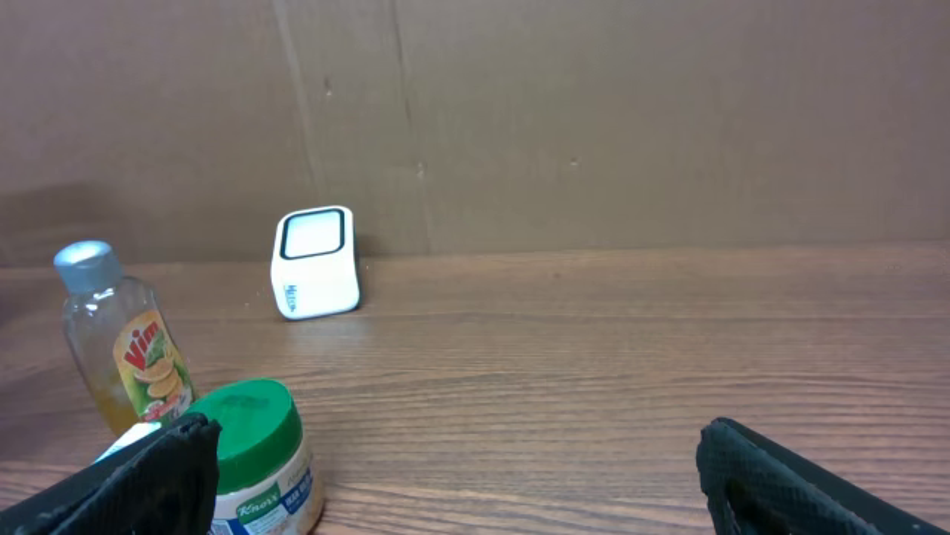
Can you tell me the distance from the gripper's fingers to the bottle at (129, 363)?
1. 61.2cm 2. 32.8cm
2. 32.8cm
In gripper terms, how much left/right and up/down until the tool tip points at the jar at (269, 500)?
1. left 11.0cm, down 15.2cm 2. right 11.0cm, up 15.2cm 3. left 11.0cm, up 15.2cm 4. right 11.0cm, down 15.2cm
1. left 11.0cm, down 15.2cm
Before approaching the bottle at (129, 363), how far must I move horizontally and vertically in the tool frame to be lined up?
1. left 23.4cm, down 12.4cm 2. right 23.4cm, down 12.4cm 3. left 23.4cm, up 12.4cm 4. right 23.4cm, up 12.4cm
1. left 23.4cm, down 12.4cm
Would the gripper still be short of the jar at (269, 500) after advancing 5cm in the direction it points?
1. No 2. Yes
2. Yes
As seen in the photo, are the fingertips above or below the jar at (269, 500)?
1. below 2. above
2. above
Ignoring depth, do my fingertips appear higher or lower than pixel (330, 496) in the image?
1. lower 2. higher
2. higher
